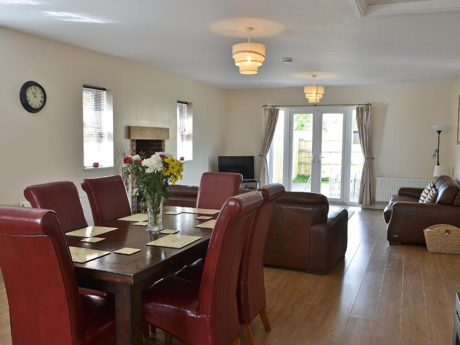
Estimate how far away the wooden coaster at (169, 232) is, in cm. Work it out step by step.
Endpoints: (158, 231), (178, 232)
Actual span ~ 13.6 cm
Span in pixels = sqrt((178 - 158)**2 + (232 - 231)**2) = 20 px
Focal length ~ 420 px
Distance = focal length * actual span / span in pixels = 420 * 13.6 / 20 = 285.6 cm
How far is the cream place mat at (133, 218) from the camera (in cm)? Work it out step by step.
Endpoints: (118, 218), (147, 218)
Actual span ~ 23.4 cm
Span in pixels = 147 - 118 = 29 px
Distance = focal length * actual span / span in pixels = 420 * 23.4 / 29 = 338.9 cm
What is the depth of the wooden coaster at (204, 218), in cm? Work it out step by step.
Endpoints: (196, 217), (212, 218)
Actual span ~ 12.7 cm
Span in pixels = sqrt((212 - 196)**2 + (218 - 217)**2) = 16 px
Distance = focal length * actual span / span in pixels = 420 * 12.7 / 16 = 333.4 cm
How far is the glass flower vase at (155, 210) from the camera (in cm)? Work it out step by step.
Endpoints: (154, 193), (156, 231)
Actual span ~ 26.5 cm
Span in pixels = sqrt((156 - 154)**2 + (231 - 193)**2) = 38 px
Distance = focal length * actual span / span in pixels = 420 * 26.5 / 38 = 292.9 cm
